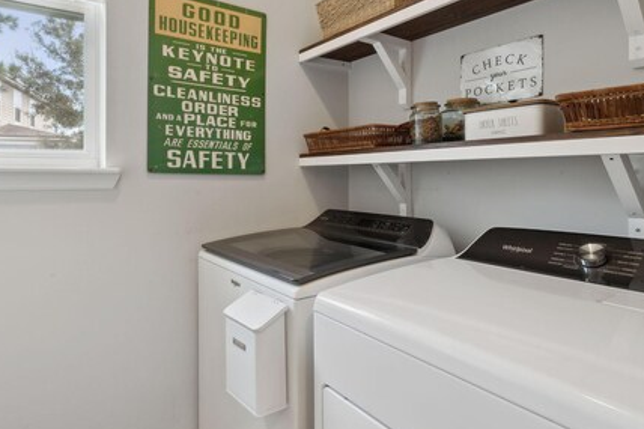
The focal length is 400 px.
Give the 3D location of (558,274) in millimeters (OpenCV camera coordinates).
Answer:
(588, 148, 1058)

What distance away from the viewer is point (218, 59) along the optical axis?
159cm

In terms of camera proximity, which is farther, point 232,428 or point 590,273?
point 232,428

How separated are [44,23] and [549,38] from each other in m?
1.72

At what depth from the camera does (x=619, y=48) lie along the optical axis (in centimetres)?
118

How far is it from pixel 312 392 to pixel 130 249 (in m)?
0.86

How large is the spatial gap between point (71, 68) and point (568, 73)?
1.69 metres

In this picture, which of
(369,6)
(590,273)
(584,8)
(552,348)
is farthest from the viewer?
(369,6)

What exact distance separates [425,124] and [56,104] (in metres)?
1.31

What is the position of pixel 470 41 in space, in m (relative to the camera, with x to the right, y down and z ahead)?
(0.55, -0.65, 1.51)

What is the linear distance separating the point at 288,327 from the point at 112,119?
99cm

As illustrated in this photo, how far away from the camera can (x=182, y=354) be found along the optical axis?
1.60 metres

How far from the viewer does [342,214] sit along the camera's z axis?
72.0 inches

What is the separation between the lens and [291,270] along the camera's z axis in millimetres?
1115

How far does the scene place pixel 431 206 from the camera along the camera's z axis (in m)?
1.70

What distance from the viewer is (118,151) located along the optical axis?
141cm

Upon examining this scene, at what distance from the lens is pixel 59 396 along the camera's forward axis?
4.42 feet

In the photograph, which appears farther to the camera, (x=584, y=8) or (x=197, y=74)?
(x=197, y=74)

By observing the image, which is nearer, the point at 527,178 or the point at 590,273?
the point at 590,273

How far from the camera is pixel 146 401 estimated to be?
1525 millimetres

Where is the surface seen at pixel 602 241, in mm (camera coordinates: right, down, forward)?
(706, 65, 1075)

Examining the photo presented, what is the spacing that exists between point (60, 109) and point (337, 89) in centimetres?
125

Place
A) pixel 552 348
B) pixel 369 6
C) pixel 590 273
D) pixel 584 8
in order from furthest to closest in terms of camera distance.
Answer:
pixel 369 6, pixel 584 8, pixel 590 273, pixel 552 348
